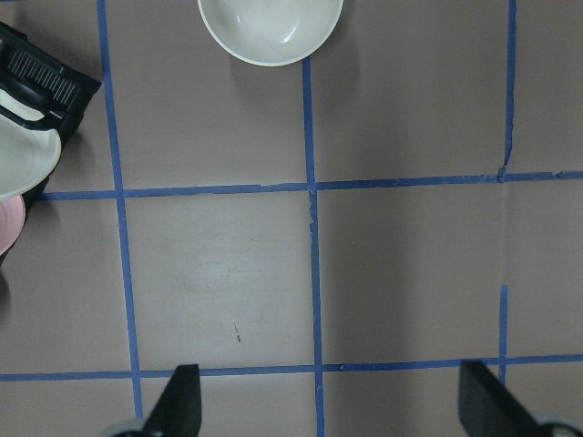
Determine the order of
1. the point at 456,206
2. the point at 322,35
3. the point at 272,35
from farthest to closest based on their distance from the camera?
the point at 456,206, the point at 272,35, the point at 322,35

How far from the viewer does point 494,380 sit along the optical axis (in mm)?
129

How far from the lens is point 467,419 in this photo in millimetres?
138

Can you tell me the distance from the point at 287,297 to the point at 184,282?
0.13 meters

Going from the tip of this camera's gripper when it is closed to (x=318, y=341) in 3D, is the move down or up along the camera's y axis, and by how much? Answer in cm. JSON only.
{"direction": "down", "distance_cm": 10.1}

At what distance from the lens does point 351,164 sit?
0.52m

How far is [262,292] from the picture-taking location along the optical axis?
0.54 metres

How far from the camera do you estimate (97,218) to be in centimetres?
53.1

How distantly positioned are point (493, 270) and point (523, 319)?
7.7 cm

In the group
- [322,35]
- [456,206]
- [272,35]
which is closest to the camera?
[322,35]

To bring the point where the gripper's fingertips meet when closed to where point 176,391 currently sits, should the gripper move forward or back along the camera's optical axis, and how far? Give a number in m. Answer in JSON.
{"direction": "back", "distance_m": 0.036}

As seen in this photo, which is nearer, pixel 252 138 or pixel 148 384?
pixel 252 138

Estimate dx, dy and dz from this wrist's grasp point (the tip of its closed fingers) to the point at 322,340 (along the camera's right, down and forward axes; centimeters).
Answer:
(2.5, 10.0, 39.0)

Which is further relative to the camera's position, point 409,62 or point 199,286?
point 199,286

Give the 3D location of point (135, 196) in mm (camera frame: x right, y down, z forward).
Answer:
(-198, -30, 527)

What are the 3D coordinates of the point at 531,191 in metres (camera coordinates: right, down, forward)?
(0.294, -0.035, 0.522)

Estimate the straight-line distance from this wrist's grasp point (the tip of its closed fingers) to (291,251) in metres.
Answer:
0.38

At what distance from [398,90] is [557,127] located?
0.20 metres

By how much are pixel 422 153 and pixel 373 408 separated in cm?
33.9

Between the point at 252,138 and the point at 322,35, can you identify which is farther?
the point at 252,138

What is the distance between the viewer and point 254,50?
474 millimetres

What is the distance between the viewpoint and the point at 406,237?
0.53m

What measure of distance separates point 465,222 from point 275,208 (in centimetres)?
23.7

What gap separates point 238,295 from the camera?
543mm

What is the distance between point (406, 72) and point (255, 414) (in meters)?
0.48

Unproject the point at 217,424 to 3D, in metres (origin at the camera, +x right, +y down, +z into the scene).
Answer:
(-0.103, 0.274, 0.566)

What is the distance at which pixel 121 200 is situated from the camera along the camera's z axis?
0.53 meters
